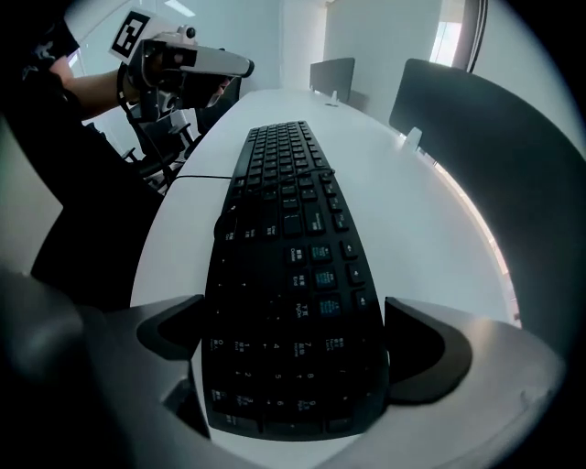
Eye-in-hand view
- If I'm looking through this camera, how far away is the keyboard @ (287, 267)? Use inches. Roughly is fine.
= 4
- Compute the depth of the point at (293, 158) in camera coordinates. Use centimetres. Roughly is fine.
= 16
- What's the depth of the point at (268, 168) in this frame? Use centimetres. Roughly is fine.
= 15
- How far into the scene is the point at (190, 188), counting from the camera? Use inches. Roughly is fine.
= 7
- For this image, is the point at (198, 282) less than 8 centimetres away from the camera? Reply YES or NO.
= NO
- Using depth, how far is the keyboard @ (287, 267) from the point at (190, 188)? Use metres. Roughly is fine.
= 0.20
